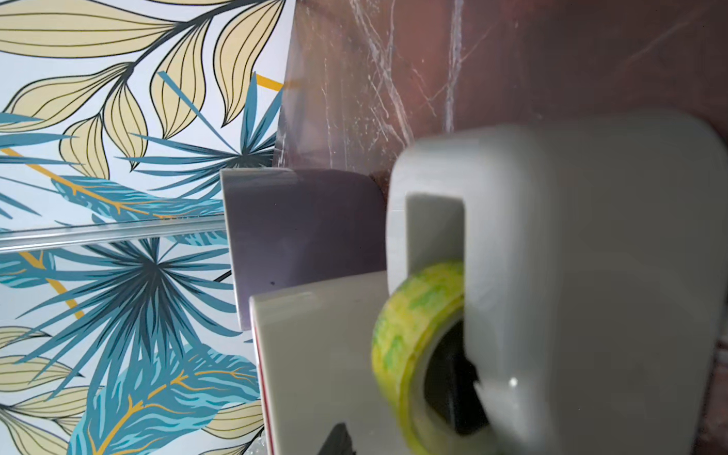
In camera coordinates, the small grey tape dispenser @ (587, 314) has a depth of 5 cm.
Pixel (299, 259) sits 18 cm from the camera.
Checking pixel (696, 341) against pixel (358, 373), the farther from the camera turns out to be pixel (358, 373).
